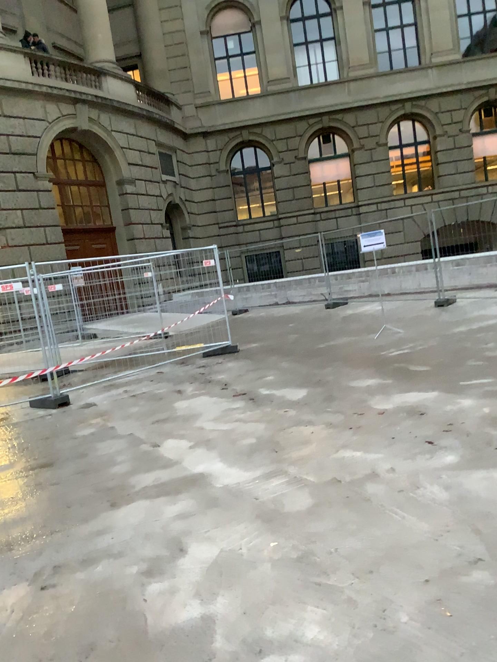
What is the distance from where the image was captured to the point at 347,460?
3.83 m

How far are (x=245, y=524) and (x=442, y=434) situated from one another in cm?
173

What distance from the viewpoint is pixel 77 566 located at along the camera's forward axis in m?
2.90

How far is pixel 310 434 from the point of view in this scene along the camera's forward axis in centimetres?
453

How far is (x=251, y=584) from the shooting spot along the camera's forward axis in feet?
8.14

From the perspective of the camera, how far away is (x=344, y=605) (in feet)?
7.30

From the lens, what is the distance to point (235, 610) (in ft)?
7.56

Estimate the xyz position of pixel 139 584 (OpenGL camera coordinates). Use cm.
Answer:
(-51, -124, -261)

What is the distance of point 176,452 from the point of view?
4.59 meters

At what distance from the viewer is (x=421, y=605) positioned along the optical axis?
7.04ft

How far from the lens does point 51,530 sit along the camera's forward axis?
342 cm

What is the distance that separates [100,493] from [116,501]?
0.25 meters

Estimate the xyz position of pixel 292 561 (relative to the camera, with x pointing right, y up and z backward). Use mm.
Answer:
(216, -1136, -2627)

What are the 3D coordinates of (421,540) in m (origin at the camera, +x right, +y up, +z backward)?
(0.83, -1.04, -2.62)
